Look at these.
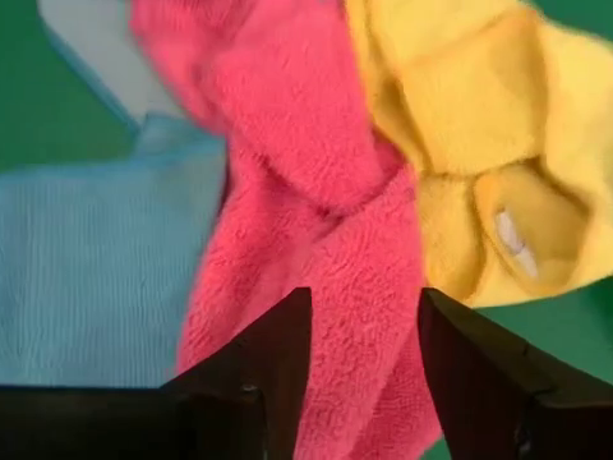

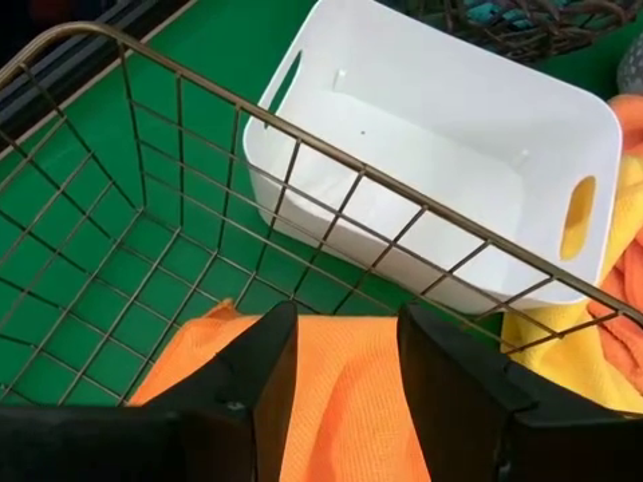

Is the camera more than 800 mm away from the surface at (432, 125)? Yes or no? no
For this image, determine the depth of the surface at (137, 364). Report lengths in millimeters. 253 mm from the camera.
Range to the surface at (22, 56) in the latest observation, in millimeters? The camera is 161 mm from the surface at (22, 56) in the latest observation.
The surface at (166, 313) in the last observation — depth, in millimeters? 266 mm, roughly.
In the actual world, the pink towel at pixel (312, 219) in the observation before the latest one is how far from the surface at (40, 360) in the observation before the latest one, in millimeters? About 110 mm apart.
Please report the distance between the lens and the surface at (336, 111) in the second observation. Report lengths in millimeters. The depth is 328 mm.
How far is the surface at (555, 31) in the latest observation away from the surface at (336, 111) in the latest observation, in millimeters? 144 mm
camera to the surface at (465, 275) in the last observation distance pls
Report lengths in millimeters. Roughly 298 mm.
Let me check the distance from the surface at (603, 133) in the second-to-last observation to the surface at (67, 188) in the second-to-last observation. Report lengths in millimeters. 216 mm or so.
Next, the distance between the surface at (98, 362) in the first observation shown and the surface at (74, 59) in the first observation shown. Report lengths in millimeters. Approximately 124 mm.
